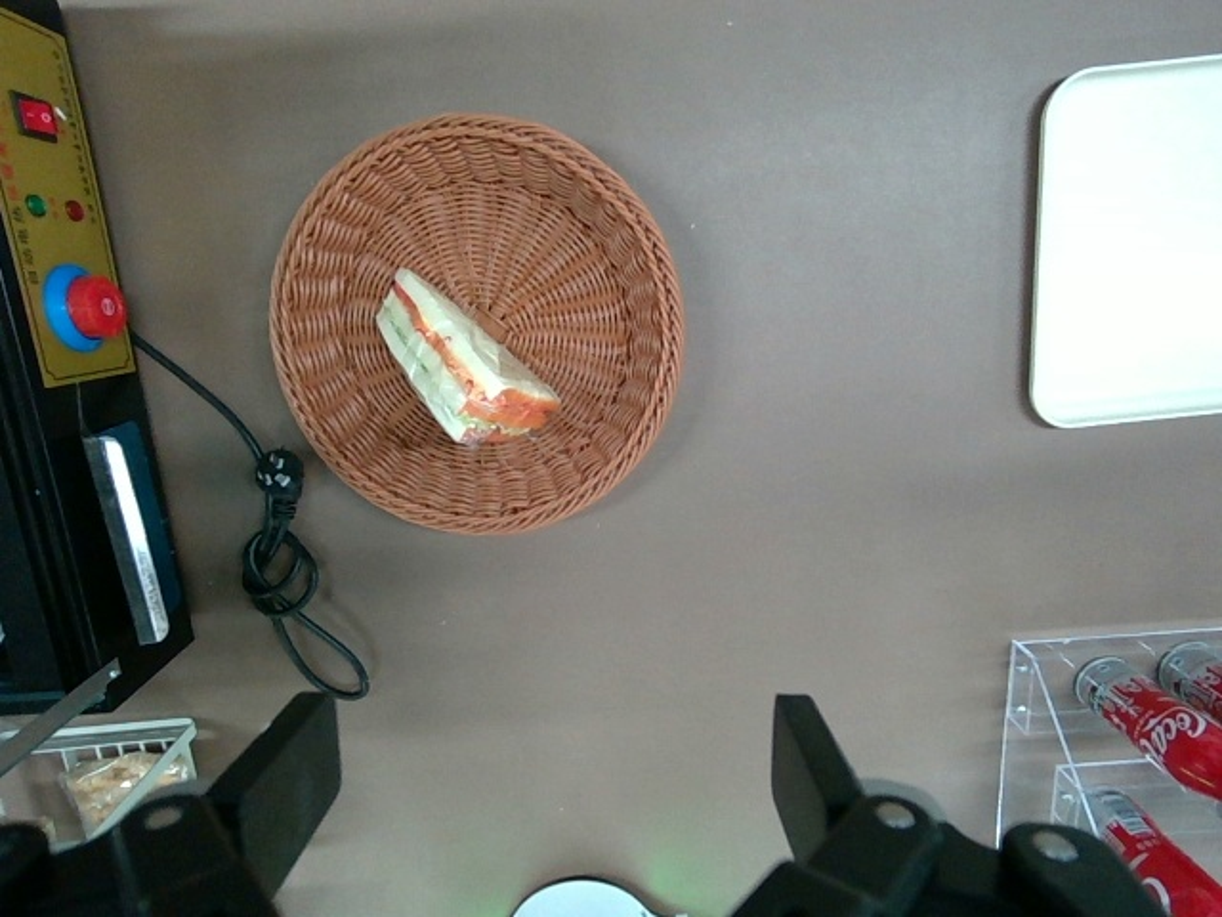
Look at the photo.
the sandwich distance from lens ... 48 cm
the basket - width ... 29 cm
longest extent of the sandwich ... 14 cm
the basket distance to camera ... 54 cm
